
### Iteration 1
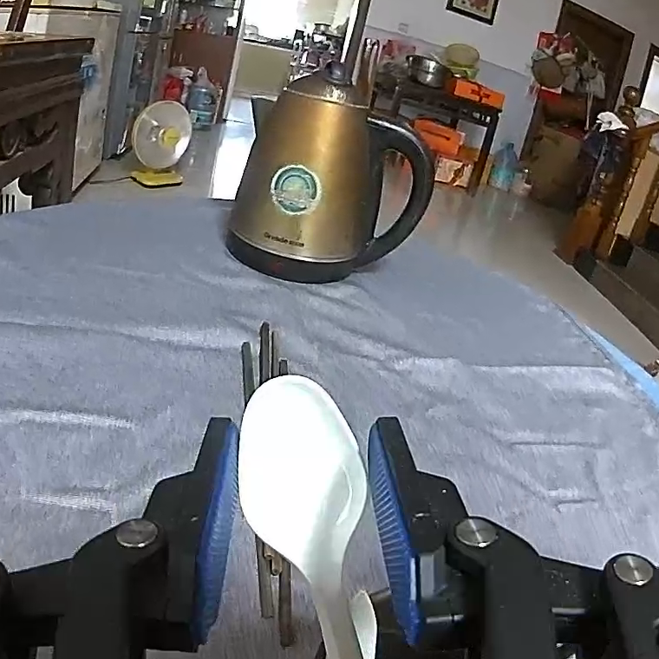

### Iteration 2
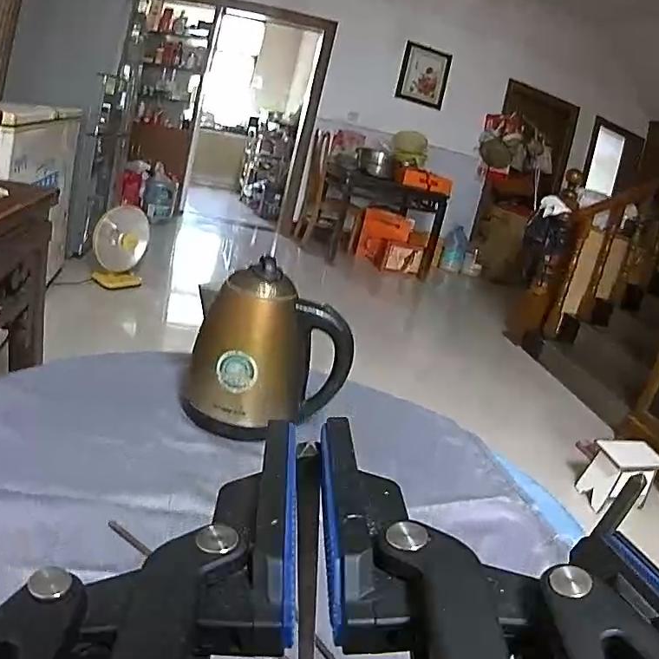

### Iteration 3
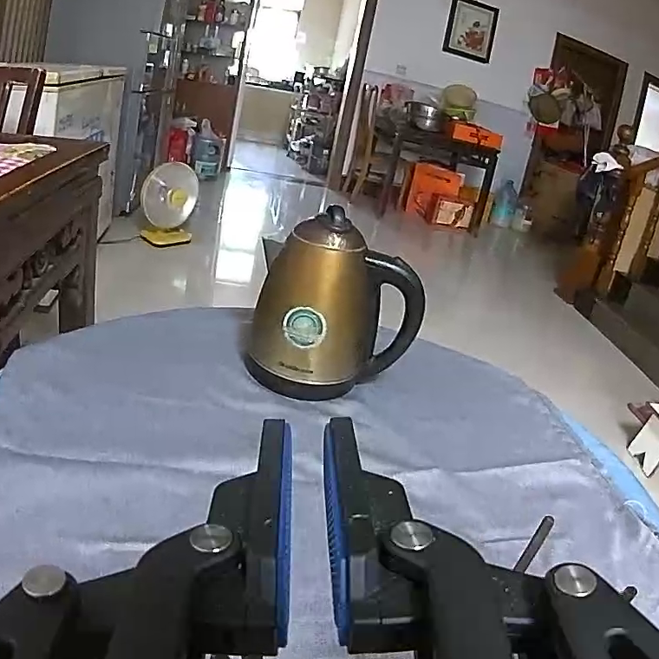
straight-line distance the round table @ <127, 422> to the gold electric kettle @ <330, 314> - 10.7in
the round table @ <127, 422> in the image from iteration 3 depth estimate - 22.2in
